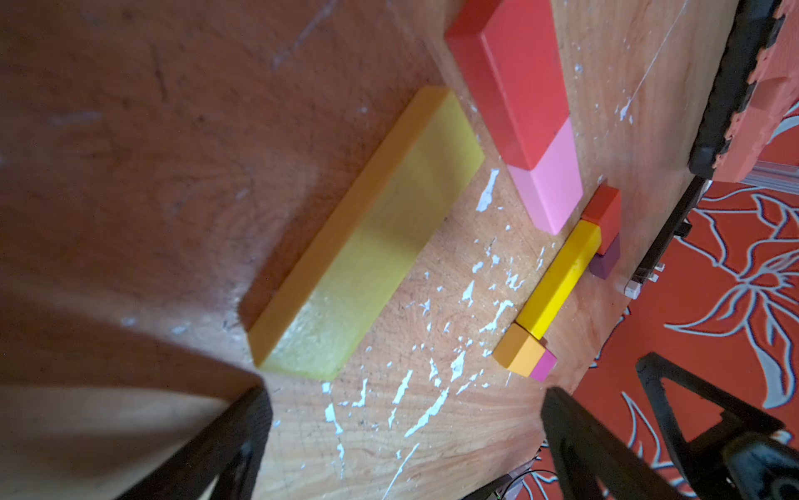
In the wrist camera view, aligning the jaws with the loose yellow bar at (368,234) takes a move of 1 centimeter to the left and 5 centimeters up.
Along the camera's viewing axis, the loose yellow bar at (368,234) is 8 centimeters out.
